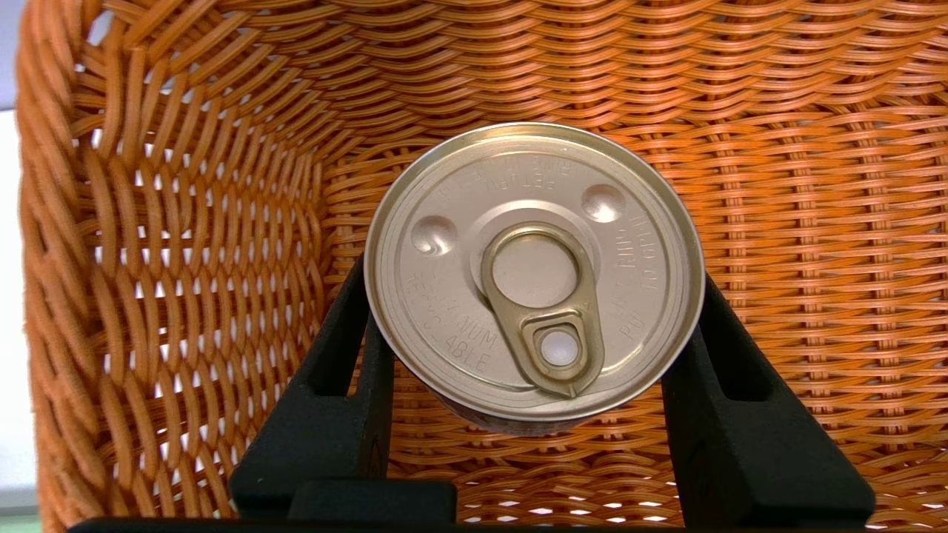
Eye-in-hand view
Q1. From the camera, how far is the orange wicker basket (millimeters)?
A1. 137 millimeters.

